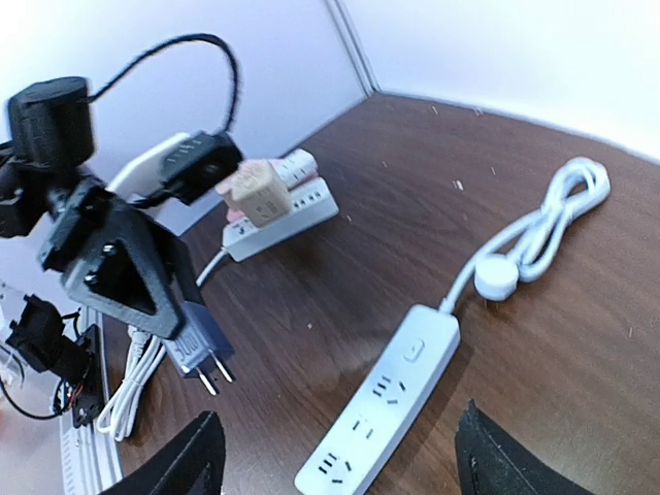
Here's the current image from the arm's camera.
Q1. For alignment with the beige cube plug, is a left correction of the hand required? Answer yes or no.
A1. yes

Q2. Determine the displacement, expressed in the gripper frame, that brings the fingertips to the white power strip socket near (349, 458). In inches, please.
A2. The displacement from the fingertips to the white power strip socket near (349, 458) in the end-effector frame is 0.3 in to the right, 5.3 in down and 2.9 in forward.

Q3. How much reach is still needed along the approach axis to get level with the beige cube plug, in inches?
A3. Depth-wise, along the approach, the beige cube plug lies in front of the fingers by 13.1 in.

